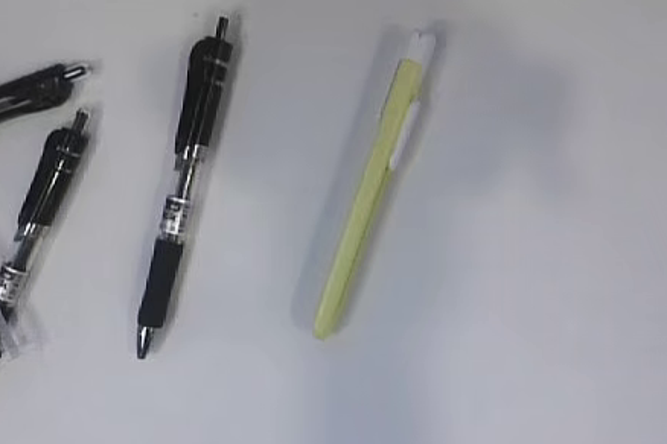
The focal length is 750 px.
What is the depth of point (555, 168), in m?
0.294
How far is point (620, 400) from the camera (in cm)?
30.2
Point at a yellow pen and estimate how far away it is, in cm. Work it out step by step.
Pixel: (401, 108)
Edge pixels: (324, 338), (425, 34)
Apparent size = sqrt((425 - 324)**2 + (338 - 34)**2) = 320 px
True size ~ 12.6 cm
Distance from the camera = focal length * true size / apparent size = 750 * 12.6 / 320 = 29.5 cm
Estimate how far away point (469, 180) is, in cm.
30.1
